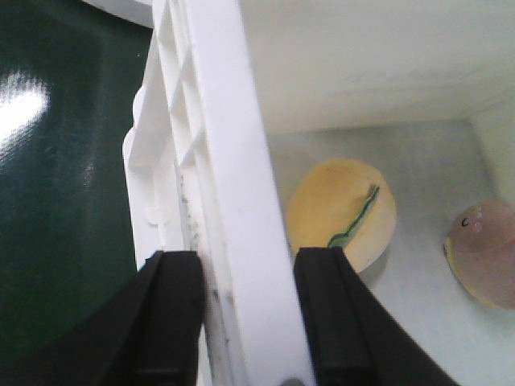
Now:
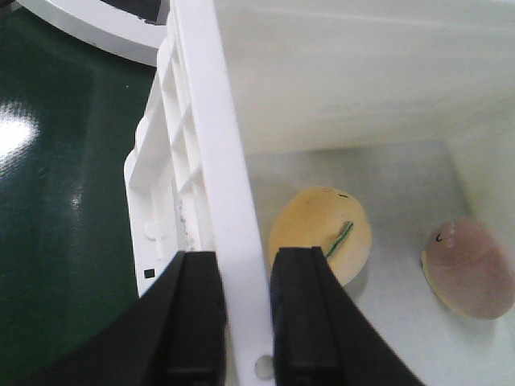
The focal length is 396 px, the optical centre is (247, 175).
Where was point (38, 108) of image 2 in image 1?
[42, 81]
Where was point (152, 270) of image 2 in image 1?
hidden
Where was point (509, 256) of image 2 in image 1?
out of view
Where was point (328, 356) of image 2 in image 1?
on the gripper
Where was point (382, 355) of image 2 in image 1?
on the gripper
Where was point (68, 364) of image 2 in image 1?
on the gripper
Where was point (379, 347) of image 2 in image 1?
on the gripper
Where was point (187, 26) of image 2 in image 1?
out of view
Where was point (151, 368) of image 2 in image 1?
on the gripper
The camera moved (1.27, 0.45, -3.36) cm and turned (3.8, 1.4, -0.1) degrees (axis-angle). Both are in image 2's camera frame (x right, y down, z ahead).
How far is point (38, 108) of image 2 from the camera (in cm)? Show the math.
Same point in image 1: (42, 81)
Lens distortion: small
With the camera's turn undone = (42, 81) rotated by (-3.8, -1.4, 0.1) degrees = (33, 107)
Shift in x = 33 - 38 = -5 px, too small to triangulate
Estimated depth ≈ 37.9 cm
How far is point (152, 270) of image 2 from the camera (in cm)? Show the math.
Same point in image 1: hidden, so can't triangulate
Estimated depth ≈ 33.6 cm
